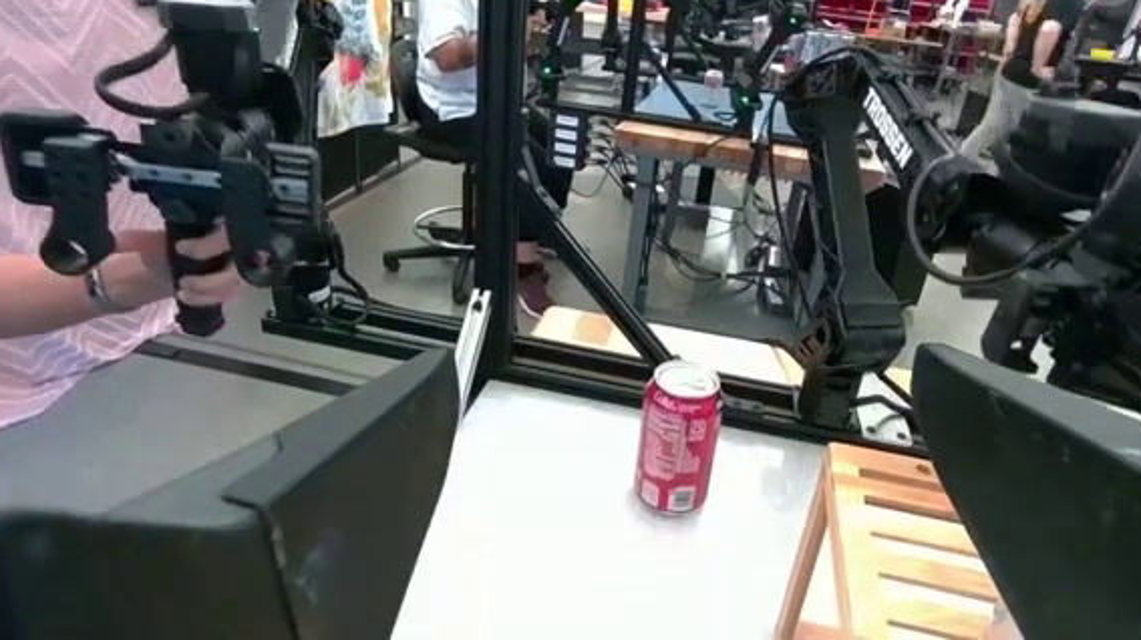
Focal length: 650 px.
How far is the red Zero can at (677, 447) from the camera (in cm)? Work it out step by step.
Actual span ~ 12.9 cm
Endpoints: (671, 513), (686, 362)
Apparent span = sqrt((686 - 671)**2 + (513 - 362)**2) = 152 px
Depth = focal length * actual span / apparent span = 650 * 12.9 / 152 = 55.2 cm
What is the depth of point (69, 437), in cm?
166.5
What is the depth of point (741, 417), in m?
0.683
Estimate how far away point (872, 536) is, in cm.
34.2
